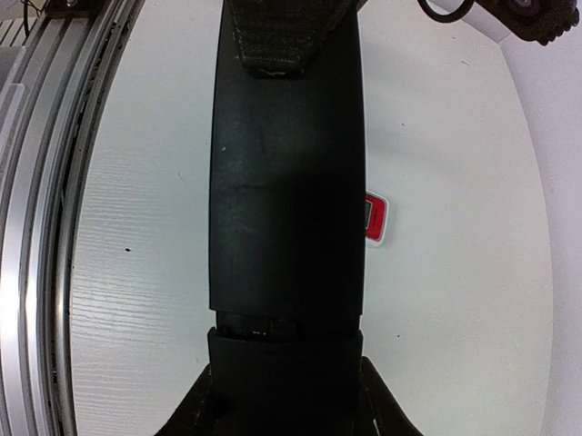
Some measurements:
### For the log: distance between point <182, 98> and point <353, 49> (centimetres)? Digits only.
24.6

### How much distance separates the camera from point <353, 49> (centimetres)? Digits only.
7.2

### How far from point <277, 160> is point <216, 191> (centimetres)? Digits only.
1.6

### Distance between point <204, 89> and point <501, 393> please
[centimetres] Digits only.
55.5

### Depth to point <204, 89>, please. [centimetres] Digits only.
28.5

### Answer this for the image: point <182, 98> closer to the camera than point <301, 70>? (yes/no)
no

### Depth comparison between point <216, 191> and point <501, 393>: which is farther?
point <501, 393>

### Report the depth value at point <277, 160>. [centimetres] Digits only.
7.0

